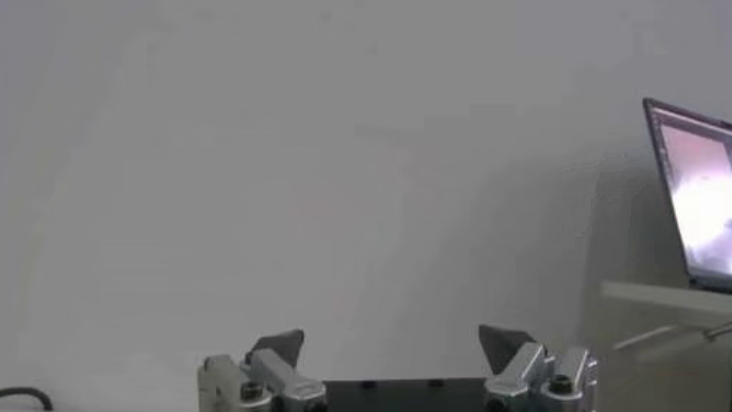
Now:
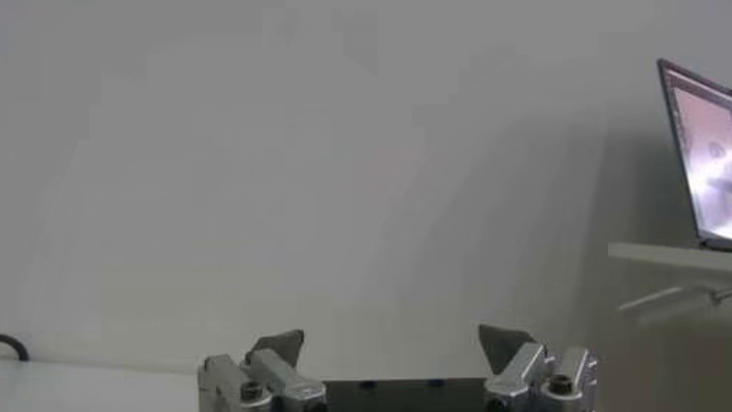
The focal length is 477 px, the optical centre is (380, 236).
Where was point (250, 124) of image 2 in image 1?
[249, 184]
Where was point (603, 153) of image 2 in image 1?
[597, 190]
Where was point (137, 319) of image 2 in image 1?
[149, 369]
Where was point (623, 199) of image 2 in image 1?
[621, 234]
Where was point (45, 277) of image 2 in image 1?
[67, 333]
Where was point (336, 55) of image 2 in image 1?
[328, 116]
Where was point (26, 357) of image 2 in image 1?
[51, 408]
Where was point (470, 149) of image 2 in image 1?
[461, 194]
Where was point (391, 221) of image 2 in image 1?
[386, 267]
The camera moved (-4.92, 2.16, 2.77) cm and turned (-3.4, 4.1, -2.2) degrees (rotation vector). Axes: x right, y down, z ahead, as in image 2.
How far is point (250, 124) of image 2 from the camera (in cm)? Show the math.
In image 1: (249, 184)
Lens distortion: small
With the camera's turn undone = (249, 184) rotated by (3.4, -4.1, 2.2) degrees = (213, 148)
Disparity in x = 213 - 250 = -37 px
Pixels from centre = 213 - 380 = -167 px
Depth = (focal length * move right - pixels from centre * move ahead) / disparity = (477 * (-4.92) - (-167) * 2.77) / (-37) = (-2346.84 - (-462.59)) / (-37) = -1884.25 / (-37) = 50.9 cm
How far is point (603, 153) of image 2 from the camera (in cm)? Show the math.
In image 1: (597, 190)
Lens distortion: small
With the camera's turn undone = (597, 190) rotated by (3.4, -4.1, 2.2) degrees = (560, 171)
Disparity in x = 560 - 603 = -43 px
Pixels from centre = 560 - 380 = 180 px
Depth = (focal length * move right - pixels from centre * move ahead) / disparity = (477 * (-4.92) - 180 * 2.77) / (-43) = (-2346.84 - 498.6) / (-43) = -2845.44 / (-43) = 66.2 cm
